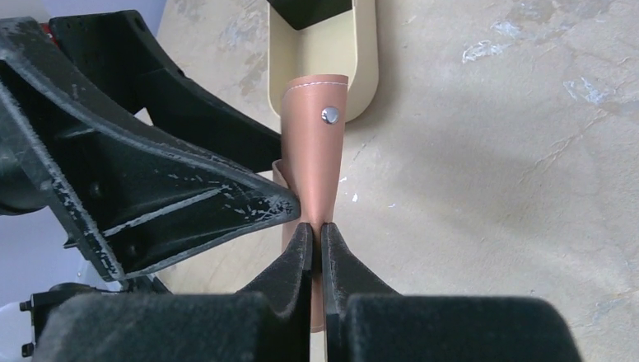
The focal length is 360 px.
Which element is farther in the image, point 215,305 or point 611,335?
point 611,335

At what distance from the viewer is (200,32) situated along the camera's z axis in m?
0.517

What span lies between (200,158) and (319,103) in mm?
51

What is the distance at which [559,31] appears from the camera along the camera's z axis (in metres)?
0.237

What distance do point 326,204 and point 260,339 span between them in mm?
104

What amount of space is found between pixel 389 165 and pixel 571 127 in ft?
0.426

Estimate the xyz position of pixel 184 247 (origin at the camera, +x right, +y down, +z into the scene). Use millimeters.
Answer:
(-59, 29, 155)

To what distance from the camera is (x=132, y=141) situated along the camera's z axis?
0.129 meters

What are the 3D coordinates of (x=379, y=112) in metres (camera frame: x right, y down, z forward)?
(0.052, -0.060, 0.316)

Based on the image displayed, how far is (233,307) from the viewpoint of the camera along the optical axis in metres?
0.033

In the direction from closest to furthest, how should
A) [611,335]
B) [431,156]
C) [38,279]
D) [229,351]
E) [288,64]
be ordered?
[229,351] → [611,335] → [431,156] → [288,64] → [38,279]

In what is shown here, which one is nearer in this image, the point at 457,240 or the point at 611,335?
the point at 611,335

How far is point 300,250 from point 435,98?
0.220 m

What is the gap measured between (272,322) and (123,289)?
1.907 ft

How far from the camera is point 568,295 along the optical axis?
8.46 inches

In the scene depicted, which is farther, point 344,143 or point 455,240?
point 344,143

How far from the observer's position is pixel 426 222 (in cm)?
27.7

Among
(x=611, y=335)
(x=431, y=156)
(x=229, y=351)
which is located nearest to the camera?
(x=229, y=351)

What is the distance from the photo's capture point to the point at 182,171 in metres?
0.144

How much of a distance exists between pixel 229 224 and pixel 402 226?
17.1cm

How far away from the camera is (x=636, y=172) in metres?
0.203

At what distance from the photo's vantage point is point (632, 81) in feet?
0.688

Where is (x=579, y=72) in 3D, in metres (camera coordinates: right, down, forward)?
(0.165, -0.069, 0.227)
